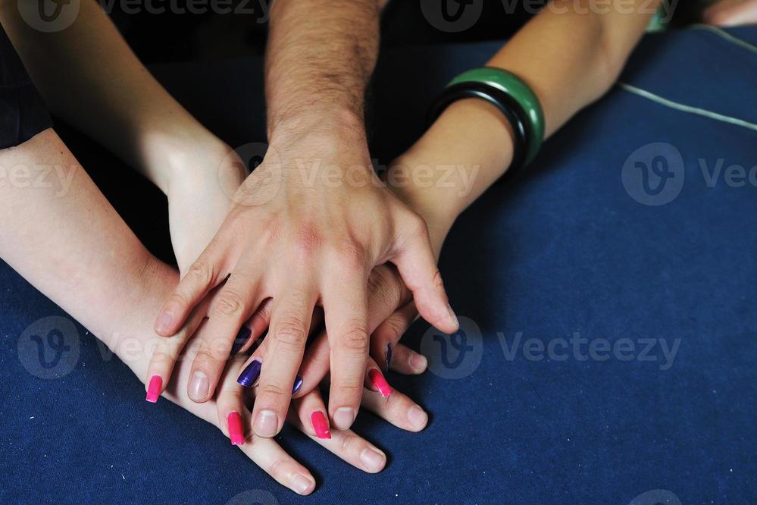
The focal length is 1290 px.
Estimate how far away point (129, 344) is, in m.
0.804
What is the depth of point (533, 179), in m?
0.967
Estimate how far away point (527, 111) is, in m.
0.917
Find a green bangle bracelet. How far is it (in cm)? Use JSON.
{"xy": [517, 95], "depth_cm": 91.6}
